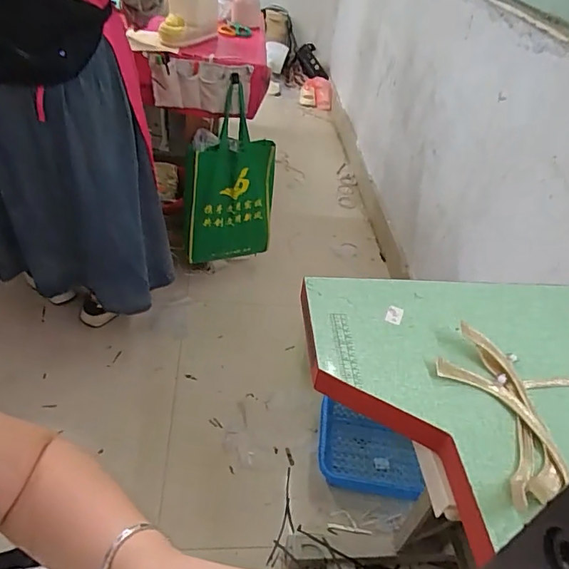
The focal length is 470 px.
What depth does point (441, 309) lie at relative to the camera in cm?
64.1

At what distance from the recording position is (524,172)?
1.12 meters

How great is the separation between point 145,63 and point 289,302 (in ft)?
2.88

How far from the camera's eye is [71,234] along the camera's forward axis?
3.750ft

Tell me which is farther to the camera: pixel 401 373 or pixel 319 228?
pixel 319 228

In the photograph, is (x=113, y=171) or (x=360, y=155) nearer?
(x=113, y=171)

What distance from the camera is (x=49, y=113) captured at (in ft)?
3.17

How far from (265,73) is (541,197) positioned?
0.80 metres

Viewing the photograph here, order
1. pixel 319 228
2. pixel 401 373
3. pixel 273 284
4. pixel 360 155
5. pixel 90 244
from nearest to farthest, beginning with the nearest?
pixel 401 373, pixel 90 244, pixel 273 284, pixel 319 228, pixel 360 155

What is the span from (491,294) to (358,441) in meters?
0.78

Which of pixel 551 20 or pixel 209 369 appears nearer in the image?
pixel 551 20

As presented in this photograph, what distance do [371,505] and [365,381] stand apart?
777 millimetres

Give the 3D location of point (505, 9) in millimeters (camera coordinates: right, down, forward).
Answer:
(599, -746, 1272)

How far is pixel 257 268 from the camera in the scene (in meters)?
1.80

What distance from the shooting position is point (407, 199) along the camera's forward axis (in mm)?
1856

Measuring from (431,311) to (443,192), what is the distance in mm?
1060

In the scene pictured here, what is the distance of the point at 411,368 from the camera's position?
0.56 m

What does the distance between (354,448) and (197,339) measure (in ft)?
1.95

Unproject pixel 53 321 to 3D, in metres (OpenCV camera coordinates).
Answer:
(-0.771, 0.122, 1.563)

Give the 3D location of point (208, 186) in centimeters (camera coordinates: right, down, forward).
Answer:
(-23.7, -30.6, 146.2)

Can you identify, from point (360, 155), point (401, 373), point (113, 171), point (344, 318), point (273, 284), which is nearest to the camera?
point (401, 373)

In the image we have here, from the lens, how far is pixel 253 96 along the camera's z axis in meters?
1.37

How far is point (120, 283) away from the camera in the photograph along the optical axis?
1.21 metres
